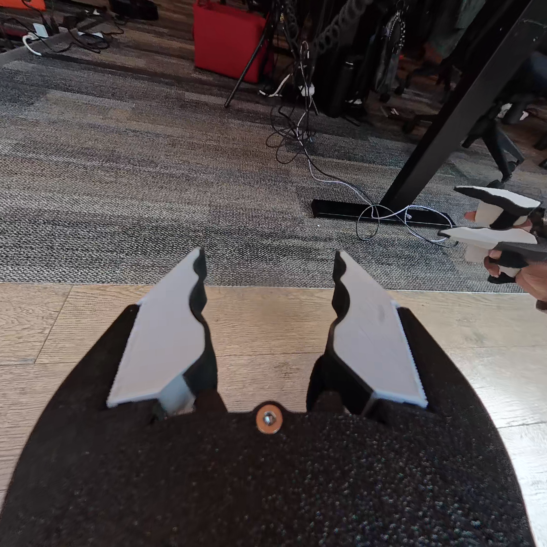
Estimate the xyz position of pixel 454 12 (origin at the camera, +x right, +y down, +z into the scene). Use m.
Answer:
(1.148, -1.657, 1.455)

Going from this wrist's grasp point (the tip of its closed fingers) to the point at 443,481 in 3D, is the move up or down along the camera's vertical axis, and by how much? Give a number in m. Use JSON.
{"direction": "down", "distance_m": 0.054}

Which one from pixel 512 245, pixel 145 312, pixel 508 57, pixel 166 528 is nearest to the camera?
pixel 166 528

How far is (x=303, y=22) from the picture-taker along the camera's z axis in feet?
3.235

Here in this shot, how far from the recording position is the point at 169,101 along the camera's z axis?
1130 millimetres

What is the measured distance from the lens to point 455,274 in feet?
2.450

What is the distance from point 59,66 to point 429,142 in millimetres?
1695

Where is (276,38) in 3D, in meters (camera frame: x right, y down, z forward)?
(0.028, -2.460, 2.407)

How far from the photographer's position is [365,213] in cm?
81.6

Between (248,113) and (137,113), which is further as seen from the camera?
(248,113)

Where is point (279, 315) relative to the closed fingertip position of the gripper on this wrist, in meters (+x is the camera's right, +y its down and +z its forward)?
(0.015, 0.113, 0.391)

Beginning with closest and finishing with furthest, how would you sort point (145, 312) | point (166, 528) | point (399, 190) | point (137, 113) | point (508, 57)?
point (166, 528), point (145, 312), point (508, 57), point (399, 190), point (137, 113)

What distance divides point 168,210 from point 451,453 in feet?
2.500

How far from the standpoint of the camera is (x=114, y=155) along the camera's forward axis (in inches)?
31.38

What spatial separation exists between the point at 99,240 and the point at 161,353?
25.85 inches

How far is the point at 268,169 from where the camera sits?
0.928 meters

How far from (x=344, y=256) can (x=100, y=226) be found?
2.300ft

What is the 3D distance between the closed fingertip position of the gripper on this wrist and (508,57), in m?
0.738

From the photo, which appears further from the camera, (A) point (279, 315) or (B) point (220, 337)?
(A) point (279, 315)

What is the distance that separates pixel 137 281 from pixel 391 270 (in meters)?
0.698

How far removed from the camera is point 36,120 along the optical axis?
840mm

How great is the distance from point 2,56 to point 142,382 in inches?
71.71

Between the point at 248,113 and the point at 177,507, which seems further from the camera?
the point at 248,113

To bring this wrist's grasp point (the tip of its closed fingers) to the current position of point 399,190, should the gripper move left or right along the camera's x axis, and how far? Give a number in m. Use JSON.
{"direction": "right", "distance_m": 0.404}

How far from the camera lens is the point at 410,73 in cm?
233.3

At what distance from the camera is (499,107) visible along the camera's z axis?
3.790 ft

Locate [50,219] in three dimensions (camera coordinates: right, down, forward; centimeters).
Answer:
(-57.3, -14.0, 59.0)
